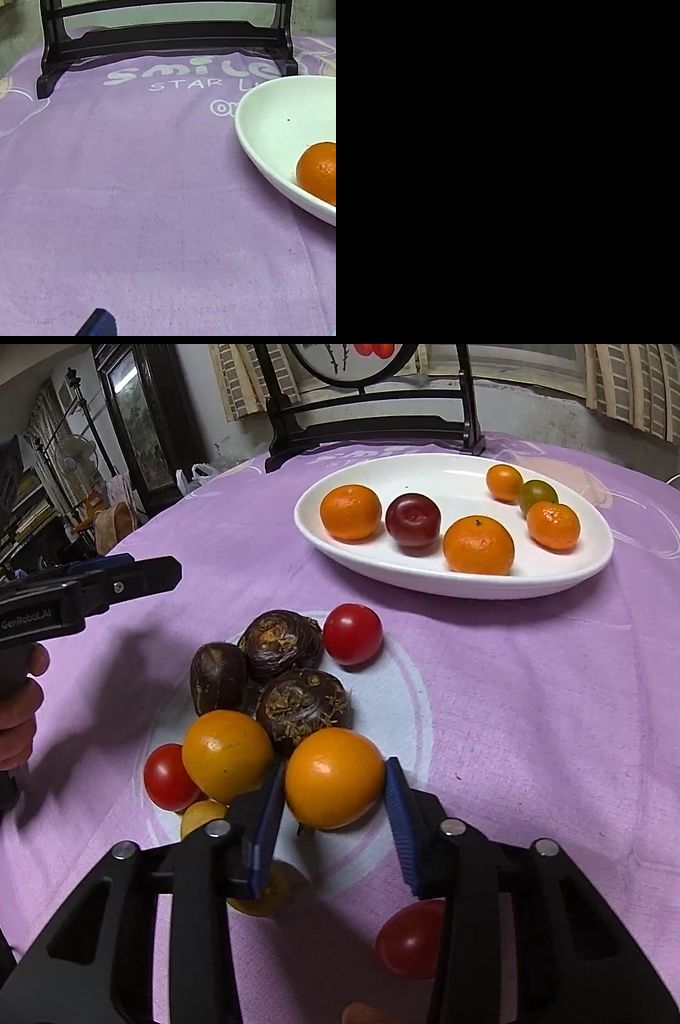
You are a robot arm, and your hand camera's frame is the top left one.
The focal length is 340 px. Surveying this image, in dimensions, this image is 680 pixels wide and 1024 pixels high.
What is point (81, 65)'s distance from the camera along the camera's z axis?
50.9 cm

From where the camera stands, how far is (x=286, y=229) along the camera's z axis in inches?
8.19

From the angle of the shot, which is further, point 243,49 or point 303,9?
point 303,9

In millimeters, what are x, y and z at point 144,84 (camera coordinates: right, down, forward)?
(-31, -101, 401)

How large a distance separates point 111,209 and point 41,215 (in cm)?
5.5

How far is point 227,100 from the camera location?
13.96 inches

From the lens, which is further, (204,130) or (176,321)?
(204,130)

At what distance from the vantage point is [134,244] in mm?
211

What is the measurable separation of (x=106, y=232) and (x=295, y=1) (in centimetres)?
104.7

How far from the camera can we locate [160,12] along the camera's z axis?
1.016m

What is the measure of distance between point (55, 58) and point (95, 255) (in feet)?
1.183

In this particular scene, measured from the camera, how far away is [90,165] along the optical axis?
28.4cm

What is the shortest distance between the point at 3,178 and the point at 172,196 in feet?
0.516

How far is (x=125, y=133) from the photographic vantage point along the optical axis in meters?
0.321

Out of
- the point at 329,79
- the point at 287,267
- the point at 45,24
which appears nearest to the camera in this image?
the point at 287,267

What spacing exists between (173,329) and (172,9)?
103.6cm

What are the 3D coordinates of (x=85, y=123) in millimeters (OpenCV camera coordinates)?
(-87, -47, 342)

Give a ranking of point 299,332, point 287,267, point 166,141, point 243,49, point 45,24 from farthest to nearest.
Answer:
1. point 243,49
2. point 45,24
3. point 166,141
4. point 287,267
5. point 299,332

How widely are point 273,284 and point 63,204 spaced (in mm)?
162

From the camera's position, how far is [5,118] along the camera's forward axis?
37.4cm

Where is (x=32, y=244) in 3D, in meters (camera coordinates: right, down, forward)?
(-0.097, 0.049, 0.216)

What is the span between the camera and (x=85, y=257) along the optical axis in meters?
0.205

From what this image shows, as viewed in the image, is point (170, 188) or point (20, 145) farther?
point (20, 145)
